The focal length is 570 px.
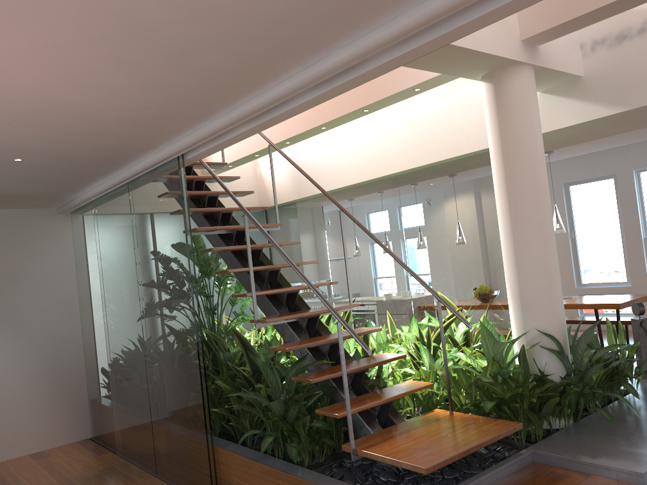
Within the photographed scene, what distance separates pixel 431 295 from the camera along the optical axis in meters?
5.34

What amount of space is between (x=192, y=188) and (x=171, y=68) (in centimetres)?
260

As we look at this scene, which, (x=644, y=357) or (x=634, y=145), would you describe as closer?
(x=644, y=357)

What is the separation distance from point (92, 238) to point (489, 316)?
12.1 ft

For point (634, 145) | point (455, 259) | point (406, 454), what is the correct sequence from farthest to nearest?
point (634, 145), point (455, 259), point (406, 454)

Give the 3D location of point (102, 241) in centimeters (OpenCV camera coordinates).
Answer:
(-194, -1, 500)

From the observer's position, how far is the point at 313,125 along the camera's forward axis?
5083mm

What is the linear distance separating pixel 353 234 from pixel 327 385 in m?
2.86

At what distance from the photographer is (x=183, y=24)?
6.33 ft

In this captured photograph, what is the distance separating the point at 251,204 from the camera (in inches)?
284

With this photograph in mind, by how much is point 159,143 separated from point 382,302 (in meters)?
3.08

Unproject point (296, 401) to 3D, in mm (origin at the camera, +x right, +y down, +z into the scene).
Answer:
(-159, 937, 3350)

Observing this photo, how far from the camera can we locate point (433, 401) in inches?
150

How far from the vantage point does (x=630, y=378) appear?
3.88 meters

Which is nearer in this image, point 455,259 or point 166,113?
point 166,113

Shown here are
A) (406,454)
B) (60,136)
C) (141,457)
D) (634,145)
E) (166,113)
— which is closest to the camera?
(406,454)

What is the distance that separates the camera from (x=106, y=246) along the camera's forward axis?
16.2 ft

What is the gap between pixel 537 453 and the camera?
9.90 feet

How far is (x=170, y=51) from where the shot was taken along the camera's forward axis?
215 cm

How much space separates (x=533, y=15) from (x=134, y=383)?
392cm

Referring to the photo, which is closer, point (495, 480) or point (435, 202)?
point (495, 480)

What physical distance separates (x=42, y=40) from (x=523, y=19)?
107 inches

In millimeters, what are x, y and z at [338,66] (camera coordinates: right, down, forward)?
(60, -718, 2314)
